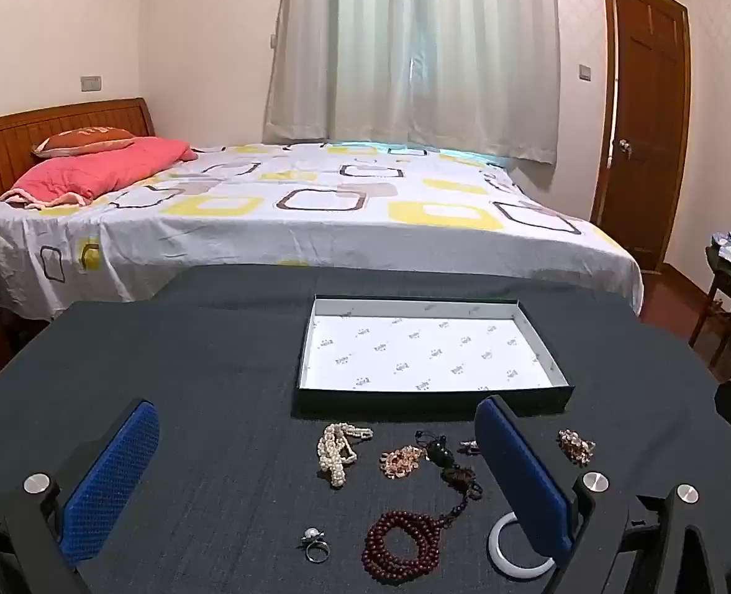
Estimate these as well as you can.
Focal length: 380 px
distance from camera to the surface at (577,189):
2.1 meters
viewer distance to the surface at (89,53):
1.3 meters
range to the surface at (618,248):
0.8 meters
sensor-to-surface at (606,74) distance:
1.7 meters
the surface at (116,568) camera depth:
0.2 meters
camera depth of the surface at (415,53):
1.8 meters
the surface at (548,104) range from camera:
1.8 meters
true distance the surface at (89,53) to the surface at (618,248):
2.5 meters
